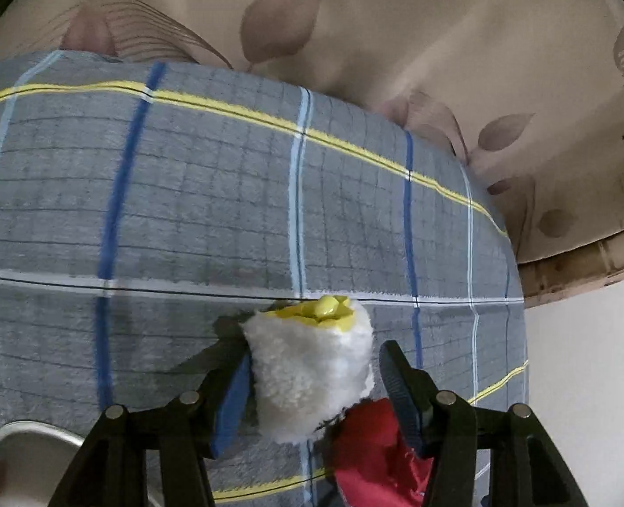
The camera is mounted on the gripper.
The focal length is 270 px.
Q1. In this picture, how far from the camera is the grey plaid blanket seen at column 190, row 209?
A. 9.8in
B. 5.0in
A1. B

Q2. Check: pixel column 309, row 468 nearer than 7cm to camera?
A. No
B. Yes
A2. A

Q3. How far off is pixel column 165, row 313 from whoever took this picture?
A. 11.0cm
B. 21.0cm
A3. A

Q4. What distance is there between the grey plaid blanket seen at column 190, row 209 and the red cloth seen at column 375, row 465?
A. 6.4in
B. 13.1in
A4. A

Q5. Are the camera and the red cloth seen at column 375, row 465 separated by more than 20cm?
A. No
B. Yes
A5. A

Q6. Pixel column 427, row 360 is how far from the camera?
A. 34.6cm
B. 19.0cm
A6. B

